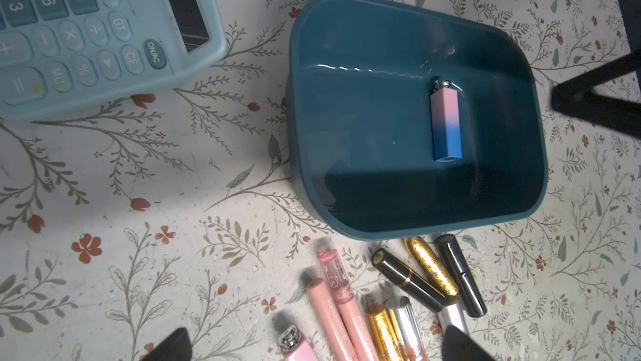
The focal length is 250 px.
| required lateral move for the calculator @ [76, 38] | Left |
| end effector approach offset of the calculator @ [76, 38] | 12 centimeters |
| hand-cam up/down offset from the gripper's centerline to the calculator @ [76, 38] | Up 10 centimeters |
